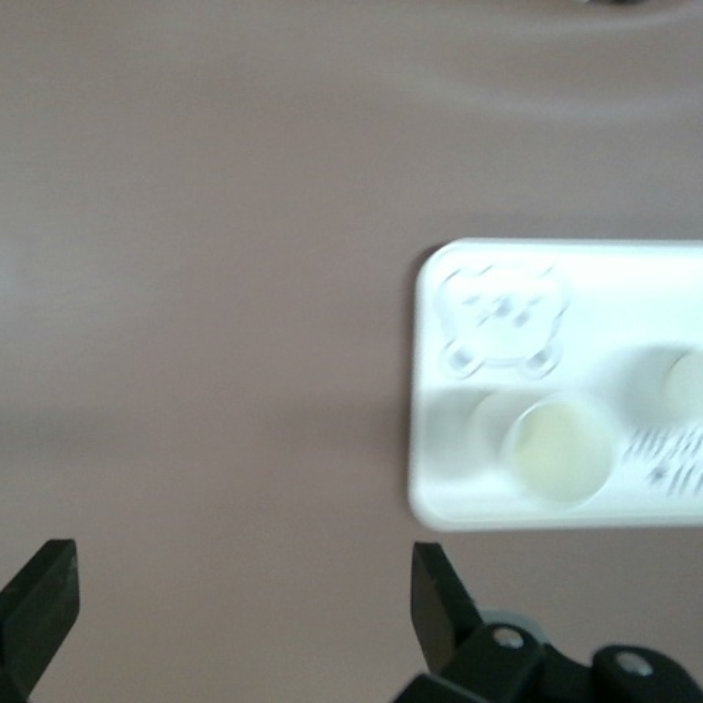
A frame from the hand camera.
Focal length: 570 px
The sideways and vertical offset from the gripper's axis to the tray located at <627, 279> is 280 millimetres right and 99 millimetres up.
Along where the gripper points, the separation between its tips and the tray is 285 millimetres.
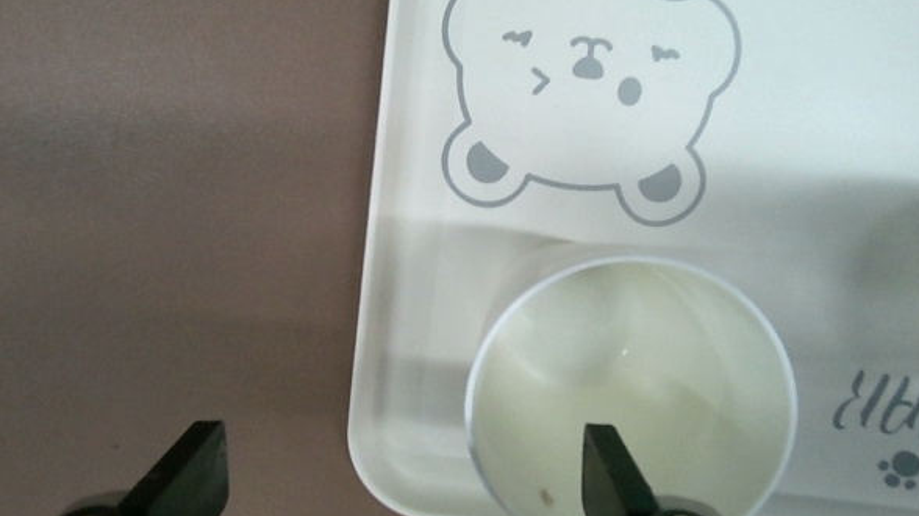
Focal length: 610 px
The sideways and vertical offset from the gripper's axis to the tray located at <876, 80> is 161 millimetres right and 109 millimetres up.
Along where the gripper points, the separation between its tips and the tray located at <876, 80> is 55 millimetres.
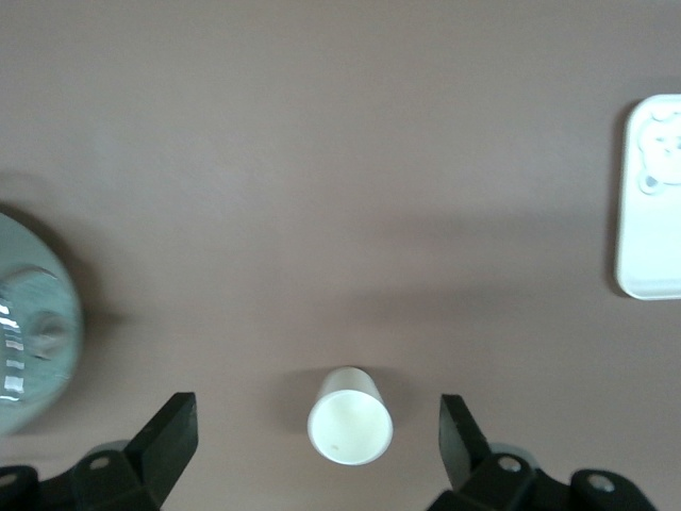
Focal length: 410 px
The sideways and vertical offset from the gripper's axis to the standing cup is 16 millimetres right and 108 millimetres down.
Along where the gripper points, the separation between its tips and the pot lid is 189 millimetres.
